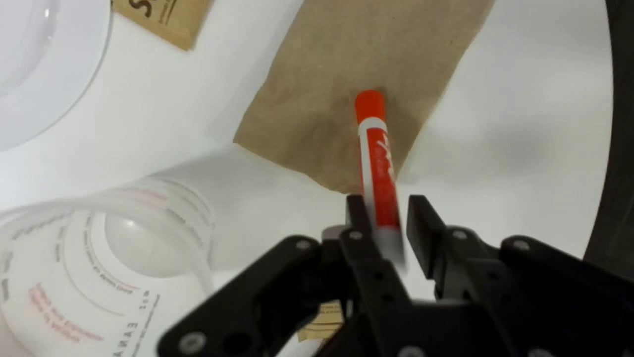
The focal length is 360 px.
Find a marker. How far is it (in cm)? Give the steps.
Location: (381, 169)
Edge pixels: (361, 181), (392, 177)
Apparent span = √((392 - 361)² + (181 - 177)²) = 31 px
Real span ≈ 1.5 cm
Distance = focal length · real span / apparent span = 360 · 1.5 / 31 = 17.4 cm
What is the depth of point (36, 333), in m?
0.152
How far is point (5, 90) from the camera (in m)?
0.193
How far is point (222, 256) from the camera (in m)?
0.234
